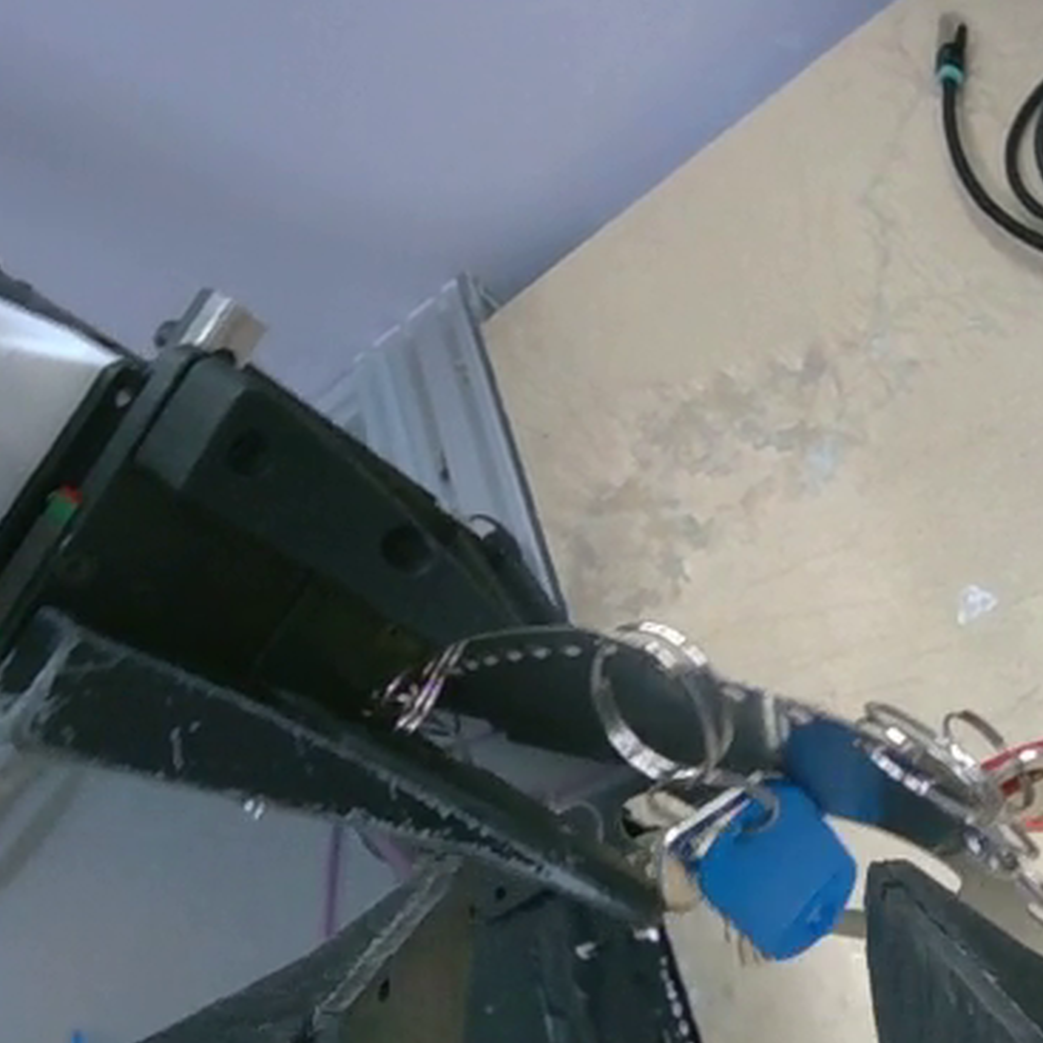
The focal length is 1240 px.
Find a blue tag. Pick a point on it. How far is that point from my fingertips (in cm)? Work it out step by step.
Where the fingertips would meet: at (669, 841), depth: about 14.8 cm
Blue tag: at (774, 873), depth: about 17.9 cm
Forward = object depth - fingertip depth = 17.9 - 14.8 = 3.1 cm
Right of the fingertips: about 1.5 cm
Down from the fingertips: about 1.0 cm
Distance = sqrt(forward^2 + right^2 + down^2) = sqrt(3.1^2 + 1.5^2 + 1.0^2) = 3.6 cm
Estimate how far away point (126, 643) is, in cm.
20.3
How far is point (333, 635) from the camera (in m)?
0.22
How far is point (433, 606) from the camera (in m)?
0.22
